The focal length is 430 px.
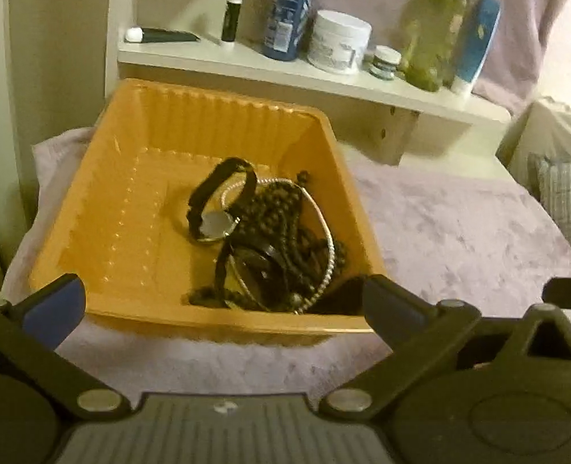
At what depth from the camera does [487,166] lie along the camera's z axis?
0.610 metres

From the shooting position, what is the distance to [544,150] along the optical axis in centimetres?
58.6

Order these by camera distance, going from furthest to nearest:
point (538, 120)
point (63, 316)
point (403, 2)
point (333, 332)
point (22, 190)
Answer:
point (538, 120)
point (22, 190)
point (403, 2)
point (333, 332)
point (63, 316)

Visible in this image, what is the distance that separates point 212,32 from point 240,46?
45 millimetres

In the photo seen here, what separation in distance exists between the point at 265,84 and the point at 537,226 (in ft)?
1.333

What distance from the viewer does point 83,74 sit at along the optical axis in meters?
0.480

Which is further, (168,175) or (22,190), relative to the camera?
(22,190)

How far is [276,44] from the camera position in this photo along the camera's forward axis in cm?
41.7

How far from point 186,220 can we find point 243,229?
0.052 metres

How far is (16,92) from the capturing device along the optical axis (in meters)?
0.468

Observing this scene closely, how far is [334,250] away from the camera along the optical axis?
1.006ft

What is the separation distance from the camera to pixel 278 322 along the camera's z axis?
0.231 metres

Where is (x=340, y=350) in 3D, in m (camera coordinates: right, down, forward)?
(0.041, 0.087, 0.299)

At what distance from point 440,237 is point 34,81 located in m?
0.542

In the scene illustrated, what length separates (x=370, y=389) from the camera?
0.221 ft

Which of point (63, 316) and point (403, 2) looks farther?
point (403, 2)

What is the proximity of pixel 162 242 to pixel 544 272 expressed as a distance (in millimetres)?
418

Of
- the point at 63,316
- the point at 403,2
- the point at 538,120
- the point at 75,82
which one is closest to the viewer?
the point at 63,316

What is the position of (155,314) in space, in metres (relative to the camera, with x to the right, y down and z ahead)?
(-0.067, 0.045, 0.211)

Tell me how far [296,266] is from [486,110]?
0.363m

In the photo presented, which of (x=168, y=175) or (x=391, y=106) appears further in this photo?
(x=391, y=106)

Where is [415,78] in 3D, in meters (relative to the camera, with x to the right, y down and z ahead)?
(0.163, -0.180, 0.471)

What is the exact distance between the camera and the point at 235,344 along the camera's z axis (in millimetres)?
277
